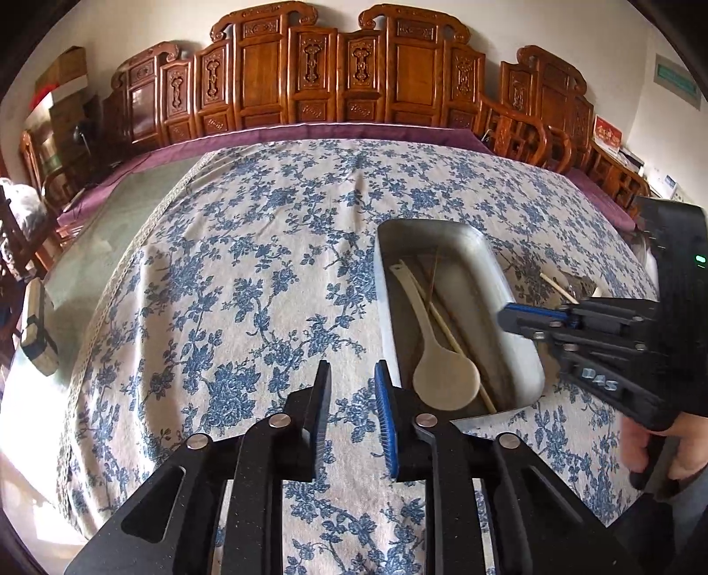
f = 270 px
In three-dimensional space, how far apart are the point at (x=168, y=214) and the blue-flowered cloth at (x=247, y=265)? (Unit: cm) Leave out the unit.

23.5

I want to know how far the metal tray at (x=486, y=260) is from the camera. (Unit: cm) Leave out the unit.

26.3

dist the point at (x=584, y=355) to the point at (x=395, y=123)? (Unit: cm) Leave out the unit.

127.8

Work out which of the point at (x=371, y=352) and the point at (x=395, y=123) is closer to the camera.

point at (x=371, y=352)

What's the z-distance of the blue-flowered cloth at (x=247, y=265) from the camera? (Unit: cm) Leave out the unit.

30.6

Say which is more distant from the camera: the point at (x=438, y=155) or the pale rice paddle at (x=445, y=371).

point at (x=438, y=155)

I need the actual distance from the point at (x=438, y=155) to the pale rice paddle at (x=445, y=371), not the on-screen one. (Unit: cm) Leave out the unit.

52.4

